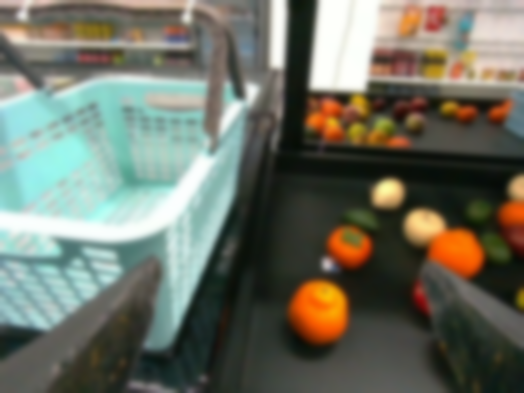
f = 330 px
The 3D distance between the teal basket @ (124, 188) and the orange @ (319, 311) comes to 38cm.
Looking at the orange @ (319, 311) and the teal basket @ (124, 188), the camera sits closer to the orange.
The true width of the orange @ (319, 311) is 9cm.
